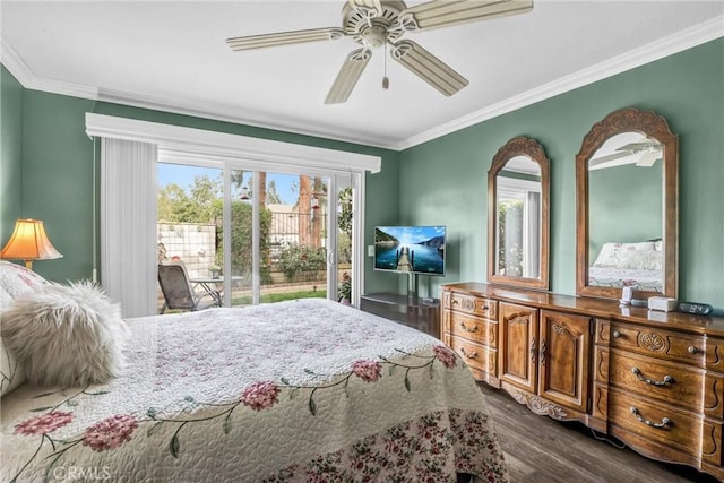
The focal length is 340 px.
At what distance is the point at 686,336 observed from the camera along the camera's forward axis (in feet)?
5.76

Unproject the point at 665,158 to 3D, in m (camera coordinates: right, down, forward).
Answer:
(1.96, -0.53, 2.20)

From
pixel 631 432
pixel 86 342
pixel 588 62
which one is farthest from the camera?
pixel 588 62

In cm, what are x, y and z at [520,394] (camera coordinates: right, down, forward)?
(116, 112, 249)

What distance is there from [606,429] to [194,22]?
11.4ft

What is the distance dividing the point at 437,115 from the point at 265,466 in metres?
3.43

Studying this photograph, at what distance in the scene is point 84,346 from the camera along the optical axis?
1.15 metres

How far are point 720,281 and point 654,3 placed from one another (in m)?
1.62

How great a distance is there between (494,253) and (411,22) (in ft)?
7.75

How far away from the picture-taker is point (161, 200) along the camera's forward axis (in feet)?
12.9

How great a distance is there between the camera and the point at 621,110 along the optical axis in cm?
242

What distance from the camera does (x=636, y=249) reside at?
2334mm

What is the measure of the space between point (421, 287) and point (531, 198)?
173cm

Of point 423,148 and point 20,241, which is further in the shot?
point 423,148

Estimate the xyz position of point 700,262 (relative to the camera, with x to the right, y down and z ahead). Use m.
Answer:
(2.07, 0.13, 2.08)

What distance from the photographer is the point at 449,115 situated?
3588 millimetres

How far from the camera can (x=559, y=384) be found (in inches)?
89.0

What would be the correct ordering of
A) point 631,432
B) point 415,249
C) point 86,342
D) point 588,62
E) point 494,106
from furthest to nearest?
point 415,249 → point 494,106 → point 588,62 → point 631,432 → point 86,342

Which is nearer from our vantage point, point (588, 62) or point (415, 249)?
point (588, 62)

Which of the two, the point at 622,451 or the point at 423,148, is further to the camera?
the point at 423,148

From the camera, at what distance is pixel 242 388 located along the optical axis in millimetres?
1139

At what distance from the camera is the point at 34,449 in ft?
2.70

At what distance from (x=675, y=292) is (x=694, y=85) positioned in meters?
1.30
